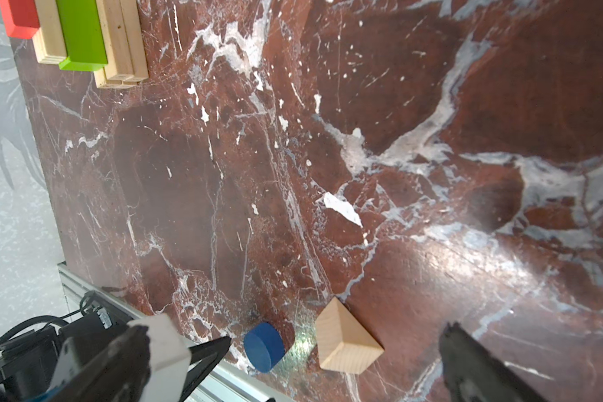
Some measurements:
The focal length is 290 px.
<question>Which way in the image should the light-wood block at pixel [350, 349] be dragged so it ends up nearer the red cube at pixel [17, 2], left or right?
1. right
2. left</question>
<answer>2.</answer>
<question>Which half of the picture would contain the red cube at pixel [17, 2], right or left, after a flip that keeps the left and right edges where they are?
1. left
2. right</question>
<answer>1.</answer>
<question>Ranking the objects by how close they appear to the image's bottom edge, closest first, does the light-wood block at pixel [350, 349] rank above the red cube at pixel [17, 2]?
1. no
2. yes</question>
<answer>2.</answer>
